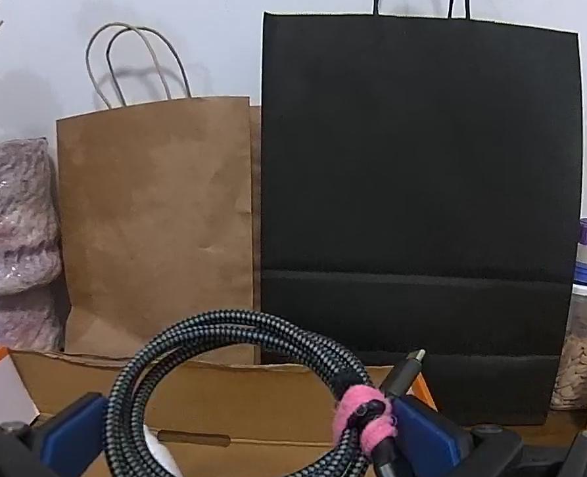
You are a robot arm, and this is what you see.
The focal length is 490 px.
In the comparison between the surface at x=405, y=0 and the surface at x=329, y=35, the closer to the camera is the surface at x=329, y=35.
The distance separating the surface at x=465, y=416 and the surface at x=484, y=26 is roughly 316 mm.
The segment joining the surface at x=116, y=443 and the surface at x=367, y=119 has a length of 294 mm.
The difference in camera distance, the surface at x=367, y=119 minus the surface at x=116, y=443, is 231 mm.
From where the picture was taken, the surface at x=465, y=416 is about 380 mm away.
